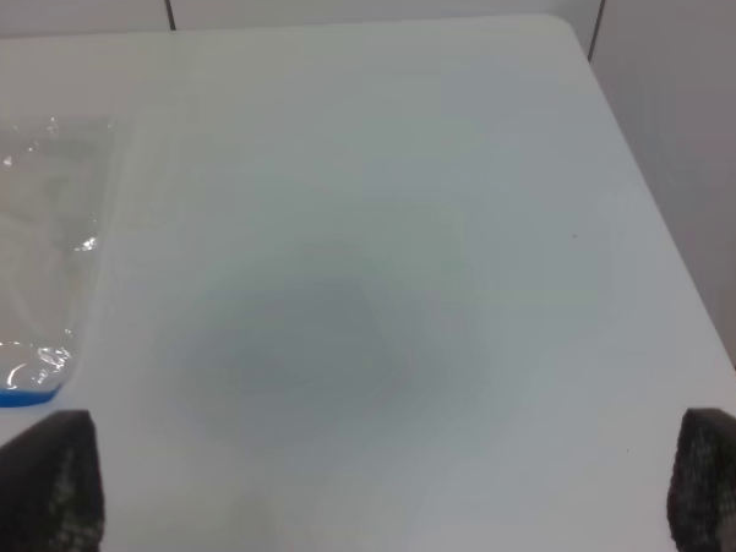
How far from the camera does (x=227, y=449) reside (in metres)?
0.407

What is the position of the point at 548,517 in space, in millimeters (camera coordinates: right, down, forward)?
(91, 122, 381)

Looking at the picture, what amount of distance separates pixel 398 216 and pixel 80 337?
0.229 metres

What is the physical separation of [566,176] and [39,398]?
39.7 centimetres

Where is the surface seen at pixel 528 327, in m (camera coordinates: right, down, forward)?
(0.100, 0.032, 0.468)

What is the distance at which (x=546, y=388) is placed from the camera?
1.430ft

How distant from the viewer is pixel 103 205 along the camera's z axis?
54.1 cm

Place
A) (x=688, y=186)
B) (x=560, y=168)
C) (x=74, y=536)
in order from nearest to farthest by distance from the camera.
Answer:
(x=74, y=536) → (x=560, y=168) → (x=688, y=186)

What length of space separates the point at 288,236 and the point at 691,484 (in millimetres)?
421

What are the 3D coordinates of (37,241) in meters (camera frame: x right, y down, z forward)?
(-0.227, -0.024, 0.515)

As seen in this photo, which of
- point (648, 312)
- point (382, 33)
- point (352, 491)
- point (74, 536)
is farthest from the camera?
point (382, 33)

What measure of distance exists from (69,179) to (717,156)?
76.0 cm

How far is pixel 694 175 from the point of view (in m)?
0.958

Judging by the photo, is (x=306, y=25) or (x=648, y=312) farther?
(x=306, y=25)

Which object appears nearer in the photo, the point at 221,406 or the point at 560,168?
the point at 221,406

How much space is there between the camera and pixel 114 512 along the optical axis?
384 millimetres

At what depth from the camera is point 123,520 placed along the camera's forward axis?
14.98 inches

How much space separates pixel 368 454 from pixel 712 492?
0.989 ft

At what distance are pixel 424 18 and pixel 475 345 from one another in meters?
0.412

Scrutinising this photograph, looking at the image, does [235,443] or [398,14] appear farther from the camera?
[398,14]

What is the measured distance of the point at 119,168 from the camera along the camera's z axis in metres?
0.570

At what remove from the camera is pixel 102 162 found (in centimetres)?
57.5

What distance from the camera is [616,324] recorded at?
47.1 cm
